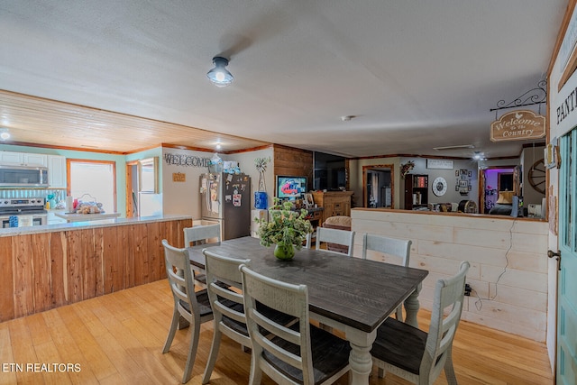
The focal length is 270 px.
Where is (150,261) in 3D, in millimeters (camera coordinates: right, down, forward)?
(-1866, 924, 3635)

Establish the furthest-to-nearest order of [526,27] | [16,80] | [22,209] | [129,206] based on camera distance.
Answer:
[129,206], [22,209], [16,80], [526,27]

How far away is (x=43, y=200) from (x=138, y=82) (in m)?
4.78

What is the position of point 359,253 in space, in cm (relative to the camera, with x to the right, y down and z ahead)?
(89, 77, 338)

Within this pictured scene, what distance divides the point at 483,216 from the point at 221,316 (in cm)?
246

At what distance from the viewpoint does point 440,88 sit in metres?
2.53

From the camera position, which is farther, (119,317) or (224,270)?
(119,317)

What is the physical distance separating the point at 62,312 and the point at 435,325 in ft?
11.3

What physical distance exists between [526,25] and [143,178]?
21.2 feet

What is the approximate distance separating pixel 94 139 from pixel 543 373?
653 cm

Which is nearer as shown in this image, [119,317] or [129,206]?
[119,317]

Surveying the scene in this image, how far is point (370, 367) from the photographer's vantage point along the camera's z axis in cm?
125

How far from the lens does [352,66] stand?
206cm

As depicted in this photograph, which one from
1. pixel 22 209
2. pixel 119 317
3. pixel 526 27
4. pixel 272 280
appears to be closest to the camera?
pixel 272 280

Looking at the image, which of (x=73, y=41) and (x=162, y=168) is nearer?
(x=73, y=41)

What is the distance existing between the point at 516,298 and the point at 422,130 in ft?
9.21

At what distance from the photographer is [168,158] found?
17.9 ft

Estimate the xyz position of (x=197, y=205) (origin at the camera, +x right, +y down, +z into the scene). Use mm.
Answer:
(-2023, 282, 6020)

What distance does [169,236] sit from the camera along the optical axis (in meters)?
3.80

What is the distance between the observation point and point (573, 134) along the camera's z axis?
1404mm

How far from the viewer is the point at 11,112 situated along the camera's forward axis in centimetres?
321

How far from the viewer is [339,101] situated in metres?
2.90

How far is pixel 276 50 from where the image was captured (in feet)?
5.91
